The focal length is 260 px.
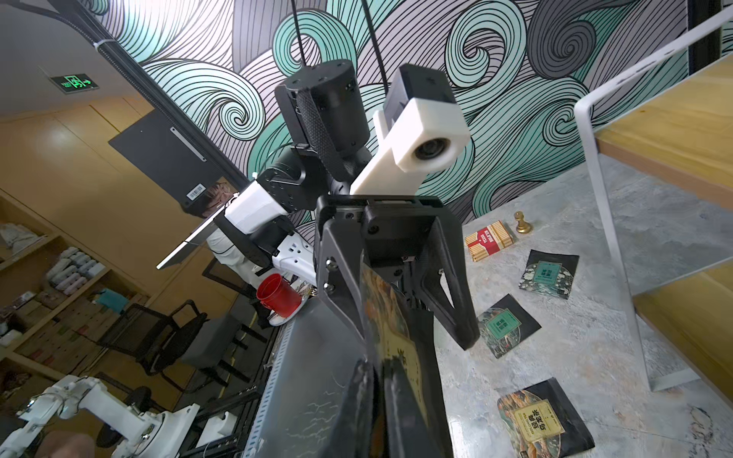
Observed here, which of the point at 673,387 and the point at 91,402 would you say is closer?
the point at 673,387

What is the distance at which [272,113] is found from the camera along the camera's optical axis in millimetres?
615

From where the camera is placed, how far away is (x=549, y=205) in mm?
560

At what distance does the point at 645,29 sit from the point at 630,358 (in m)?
0.611

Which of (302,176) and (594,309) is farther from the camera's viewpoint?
(594,309)

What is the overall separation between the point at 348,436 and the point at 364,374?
0.064 feet

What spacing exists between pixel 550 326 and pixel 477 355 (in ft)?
0.406

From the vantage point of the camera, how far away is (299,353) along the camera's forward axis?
742 mm

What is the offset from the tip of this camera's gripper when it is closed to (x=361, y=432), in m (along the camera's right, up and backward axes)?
(-0.003, 0.002, 0.031)

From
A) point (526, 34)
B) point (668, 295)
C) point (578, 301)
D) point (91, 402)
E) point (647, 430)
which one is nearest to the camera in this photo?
point (668, 295)

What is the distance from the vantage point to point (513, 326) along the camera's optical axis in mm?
440

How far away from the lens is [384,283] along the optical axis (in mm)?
130

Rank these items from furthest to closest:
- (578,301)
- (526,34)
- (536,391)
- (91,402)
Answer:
(91,402) > (526,34) > (578,301) > (536,391)

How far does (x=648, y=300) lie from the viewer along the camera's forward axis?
9.05 inches

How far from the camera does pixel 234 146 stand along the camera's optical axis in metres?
0.657

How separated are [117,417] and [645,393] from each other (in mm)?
1121

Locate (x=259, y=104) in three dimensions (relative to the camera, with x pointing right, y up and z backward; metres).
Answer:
(-0.266, 0.268, -0.604)

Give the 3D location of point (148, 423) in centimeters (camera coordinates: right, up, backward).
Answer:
(-63.3, -51.8, -72.3)

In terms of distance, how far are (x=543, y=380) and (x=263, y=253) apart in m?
0.480

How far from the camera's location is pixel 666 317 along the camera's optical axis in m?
0.214

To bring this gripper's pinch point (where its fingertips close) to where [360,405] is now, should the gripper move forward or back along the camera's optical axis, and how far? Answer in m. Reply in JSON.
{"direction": "back", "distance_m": 0.025}

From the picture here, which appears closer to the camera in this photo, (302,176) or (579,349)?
(302,176)

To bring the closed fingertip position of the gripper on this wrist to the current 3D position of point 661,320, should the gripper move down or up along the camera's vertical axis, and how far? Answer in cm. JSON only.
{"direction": "down", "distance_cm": 2.4}

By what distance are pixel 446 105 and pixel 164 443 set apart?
1.043 metres

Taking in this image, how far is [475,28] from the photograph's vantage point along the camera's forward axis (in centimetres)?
52.7

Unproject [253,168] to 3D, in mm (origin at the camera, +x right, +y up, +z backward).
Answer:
(-318, 144, -685)

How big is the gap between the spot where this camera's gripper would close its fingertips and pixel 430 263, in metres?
0.103
